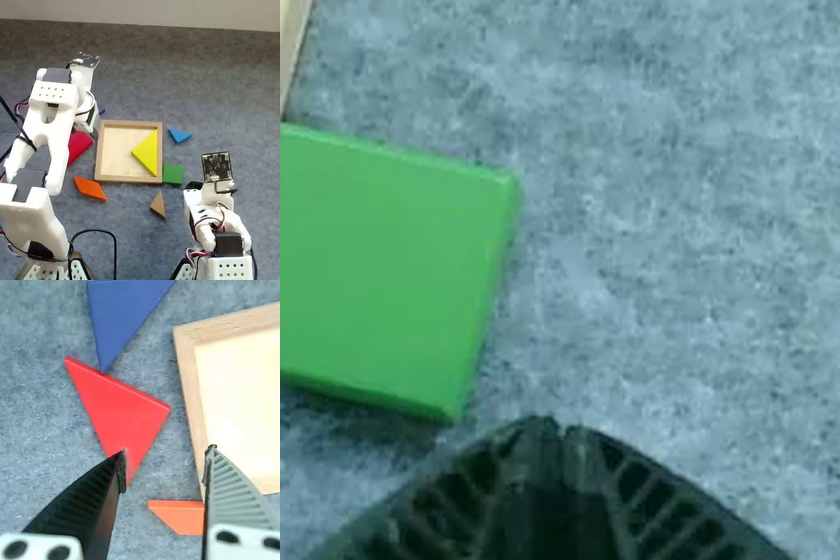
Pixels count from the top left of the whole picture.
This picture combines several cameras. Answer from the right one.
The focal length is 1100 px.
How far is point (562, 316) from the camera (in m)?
0.160
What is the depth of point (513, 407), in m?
0.155
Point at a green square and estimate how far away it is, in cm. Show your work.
Location: (364, 267)
Endpoints: (333, 394), (390, 149)
Apparent size = √((390 − 333)² + (394 − 149)²) = 252 px
Physical size ≈ 3.5 cm
Depth = focal length × physical size ÷ apparent size = 1100 × 3.5 ÷ 252 = 15.3 cm
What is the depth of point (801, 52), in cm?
17.5
